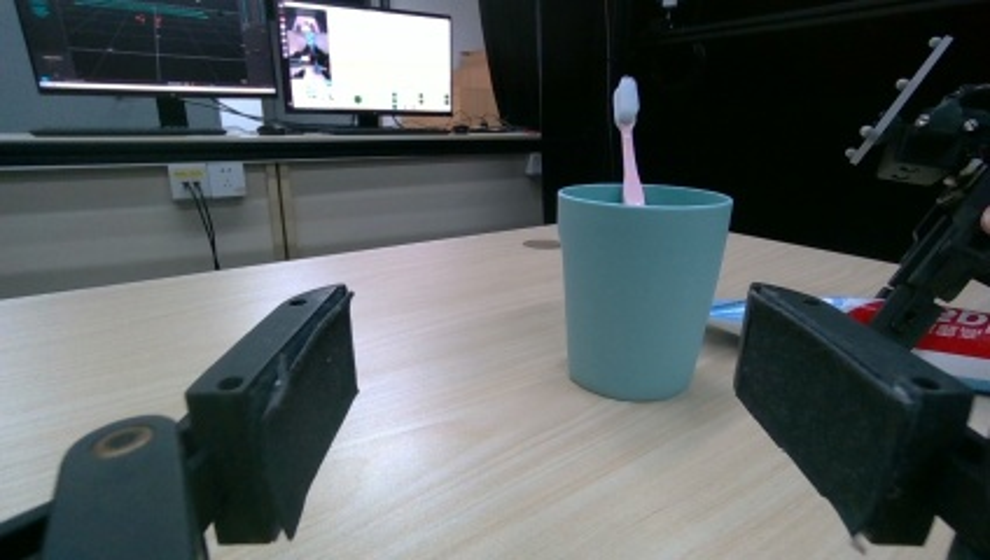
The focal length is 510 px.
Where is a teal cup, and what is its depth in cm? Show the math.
Pixel: (643, 290)
Opposite edges: (566, 292), (713, 292)
Size in the image = 713 - 566 = 147 px
Actual size ~ 7.1 cm
Depth = focal length * actual size / size in the image = 510 * 7.1 / 147 = 24.6 cm
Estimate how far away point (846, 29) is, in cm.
106.5
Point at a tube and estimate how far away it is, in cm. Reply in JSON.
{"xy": [951, 330], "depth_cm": 26.8}
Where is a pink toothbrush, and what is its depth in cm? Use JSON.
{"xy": [624, 124], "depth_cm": 30.5}
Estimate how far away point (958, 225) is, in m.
0.252
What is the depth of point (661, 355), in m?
0.249
